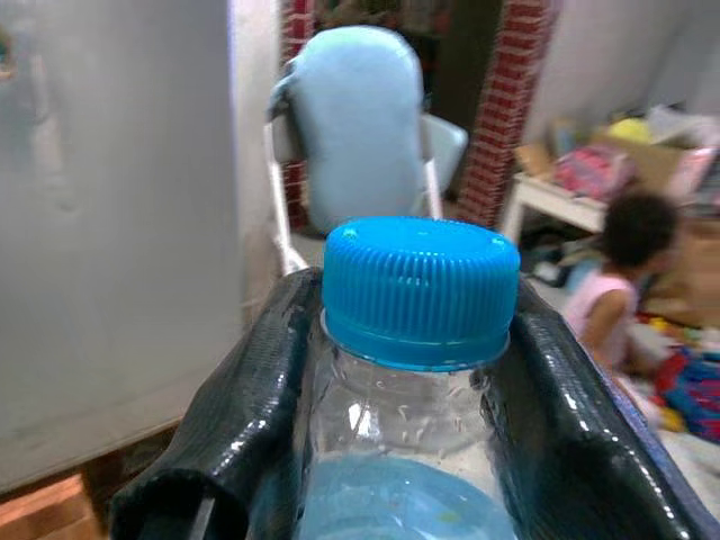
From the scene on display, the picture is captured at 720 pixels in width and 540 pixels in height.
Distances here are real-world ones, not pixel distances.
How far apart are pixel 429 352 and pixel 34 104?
1.953ft

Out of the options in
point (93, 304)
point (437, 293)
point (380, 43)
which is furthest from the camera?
point (380, 43)

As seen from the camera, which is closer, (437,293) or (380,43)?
(437,293)

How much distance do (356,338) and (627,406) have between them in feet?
0.124

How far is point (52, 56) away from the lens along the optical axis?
1.595 ft

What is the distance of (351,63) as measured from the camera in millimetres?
977

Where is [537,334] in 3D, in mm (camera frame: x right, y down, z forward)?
(28, 11, 71)

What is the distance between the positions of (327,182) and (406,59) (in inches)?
12.81

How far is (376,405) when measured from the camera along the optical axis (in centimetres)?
7.6

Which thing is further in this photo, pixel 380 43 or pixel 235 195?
pixel 380 43

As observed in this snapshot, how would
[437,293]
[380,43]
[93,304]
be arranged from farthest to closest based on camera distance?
[380,43], [93,304], [437,293]

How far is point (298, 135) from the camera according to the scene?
1.003 metres

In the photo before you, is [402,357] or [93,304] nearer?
[402,357]

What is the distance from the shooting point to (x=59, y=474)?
0.727m

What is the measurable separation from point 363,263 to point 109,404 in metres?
0.802

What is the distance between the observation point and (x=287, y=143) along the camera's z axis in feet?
3.298

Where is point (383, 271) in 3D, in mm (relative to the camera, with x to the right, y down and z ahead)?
(3, 1, 63)

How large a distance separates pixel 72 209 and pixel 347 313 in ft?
2.029

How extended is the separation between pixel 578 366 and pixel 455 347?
0.018 m

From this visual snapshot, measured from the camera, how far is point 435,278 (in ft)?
0.203

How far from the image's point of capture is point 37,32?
1.543ft

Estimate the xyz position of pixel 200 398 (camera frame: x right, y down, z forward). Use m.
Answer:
(-0.022, 0.018, 0.061)

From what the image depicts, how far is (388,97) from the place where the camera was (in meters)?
1.005
